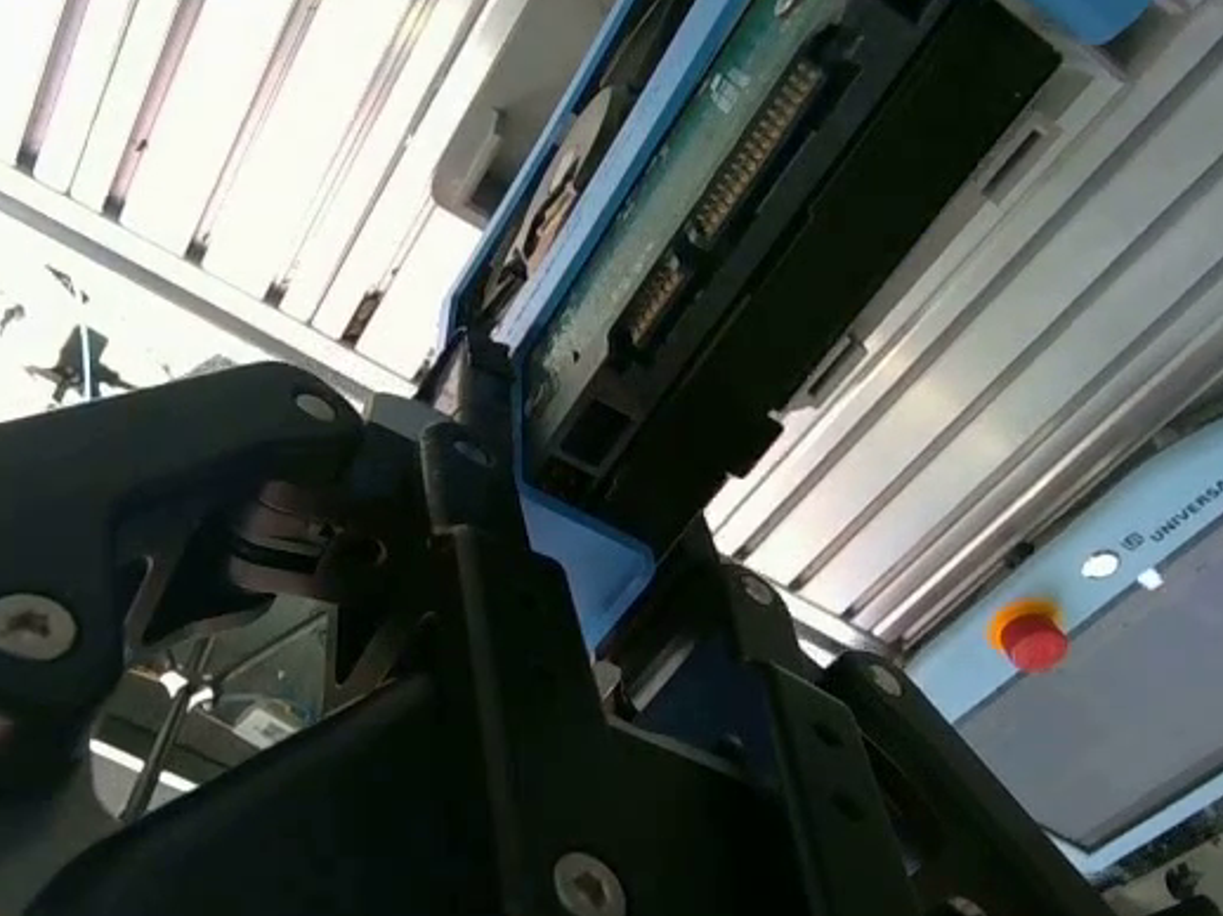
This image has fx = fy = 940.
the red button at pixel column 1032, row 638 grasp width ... 2.7 cm
